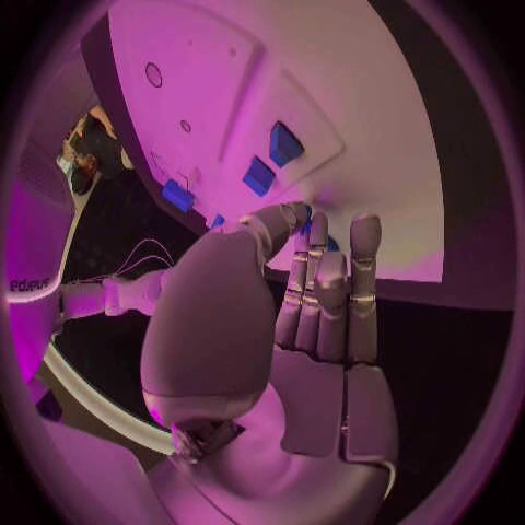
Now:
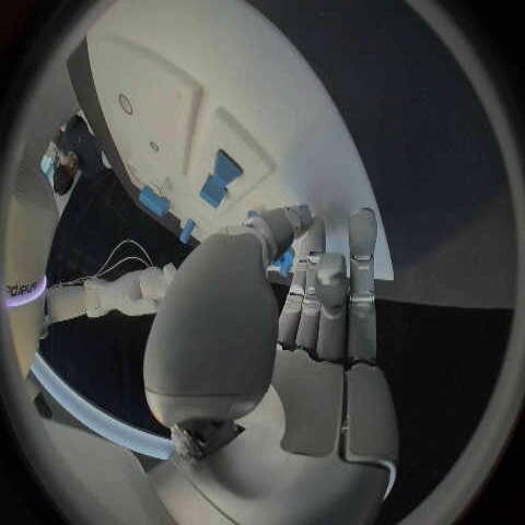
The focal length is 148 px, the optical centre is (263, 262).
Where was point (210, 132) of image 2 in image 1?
[266, 101]
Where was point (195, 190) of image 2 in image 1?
[232, 179]
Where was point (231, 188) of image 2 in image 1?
[281, 173]
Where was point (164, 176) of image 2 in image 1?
[193, 165]
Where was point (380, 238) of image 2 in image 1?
[437, 236]
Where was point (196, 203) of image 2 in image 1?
[230, 196]
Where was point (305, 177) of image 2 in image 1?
[376, 163]
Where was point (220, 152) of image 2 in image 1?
[279, 125]
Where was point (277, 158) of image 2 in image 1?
[347, 137]
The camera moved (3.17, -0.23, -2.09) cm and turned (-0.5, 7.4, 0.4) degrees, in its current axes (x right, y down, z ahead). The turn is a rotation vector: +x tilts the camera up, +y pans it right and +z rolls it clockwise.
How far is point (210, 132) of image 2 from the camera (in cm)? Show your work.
Same point in image 1: (266, 101)
Lens distortion: too large to triangulate
Estimated depth ≈ 9.0 cm
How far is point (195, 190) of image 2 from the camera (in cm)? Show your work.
Same point in image 1: (232, 179)
Lens distortion: too large to triangulate
Estimated depth ≈ 17.7 cm
